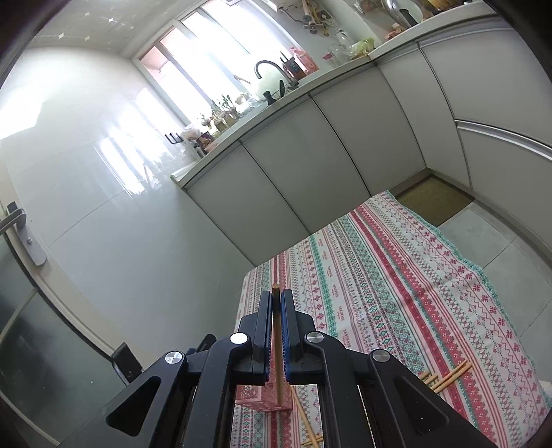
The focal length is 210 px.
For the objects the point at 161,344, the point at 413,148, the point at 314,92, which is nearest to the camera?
the point at 161,344

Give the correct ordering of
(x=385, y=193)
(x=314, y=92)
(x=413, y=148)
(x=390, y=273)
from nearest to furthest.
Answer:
(x=390, y=273), (x=385, y=193), (x=314, y=92), (x=413, y=148)

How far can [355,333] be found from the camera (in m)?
0.36

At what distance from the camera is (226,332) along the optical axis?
819 mm

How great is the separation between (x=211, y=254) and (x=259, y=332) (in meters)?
0.97

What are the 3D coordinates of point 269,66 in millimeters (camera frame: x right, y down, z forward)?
(-52, -1110, 999)

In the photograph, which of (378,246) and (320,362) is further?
(378,246)

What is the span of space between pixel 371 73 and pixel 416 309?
41.44 inches

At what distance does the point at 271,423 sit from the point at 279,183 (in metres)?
0.99

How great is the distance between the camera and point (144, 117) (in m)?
0.98

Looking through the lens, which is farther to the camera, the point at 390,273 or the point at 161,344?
the point at 161,344

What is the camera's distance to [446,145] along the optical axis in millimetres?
643

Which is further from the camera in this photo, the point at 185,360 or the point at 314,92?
the point at 314,92

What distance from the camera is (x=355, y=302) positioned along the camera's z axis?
1.383 feet

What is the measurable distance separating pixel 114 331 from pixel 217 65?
1.85m

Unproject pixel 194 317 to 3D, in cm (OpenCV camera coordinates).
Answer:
(-31.2, 28.1, 71.7)

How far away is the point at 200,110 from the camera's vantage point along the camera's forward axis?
1.42 m

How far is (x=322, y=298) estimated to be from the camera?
49.3 cm

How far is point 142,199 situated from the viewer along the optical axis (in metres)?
0.76

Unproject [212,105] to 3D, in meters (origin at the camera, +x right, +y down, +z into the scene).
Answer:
(-0.513, -1.082, 1.374)

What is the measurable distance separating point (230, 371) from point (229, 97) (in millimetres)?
1764

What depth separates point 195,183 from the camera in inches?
41.24

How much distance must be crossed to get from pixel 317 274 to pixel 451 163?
32.99 inches
